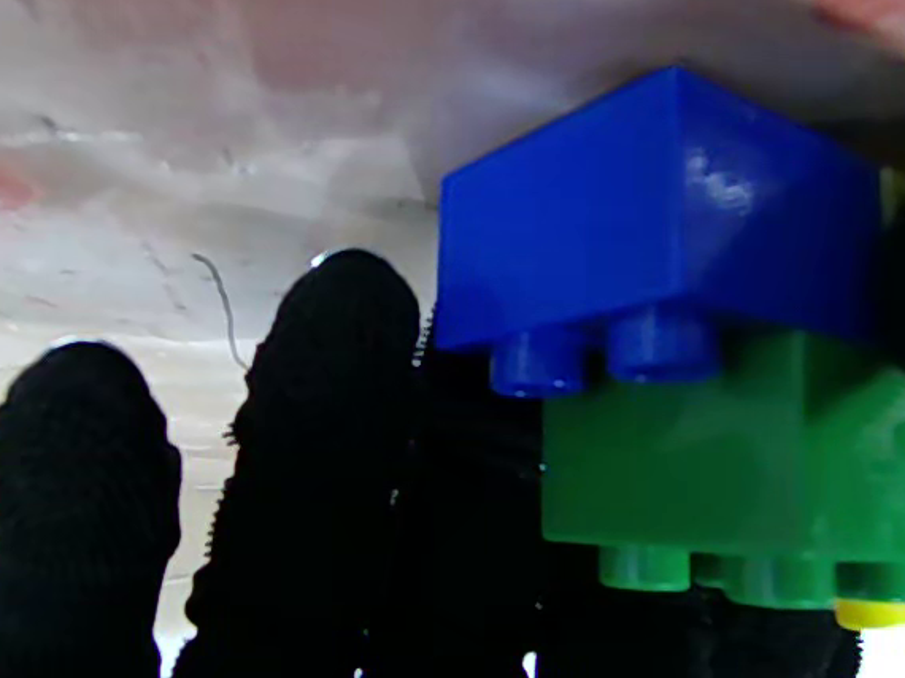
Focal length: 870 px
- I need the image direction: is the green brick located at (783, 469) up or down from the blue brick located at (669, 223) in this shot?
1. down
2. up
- 1. down
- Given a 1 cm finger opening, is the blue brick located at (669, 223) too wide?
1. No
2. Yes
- 2. Yes
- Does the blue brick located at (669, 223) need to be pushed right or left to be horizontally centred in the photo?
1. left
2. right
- 1. left
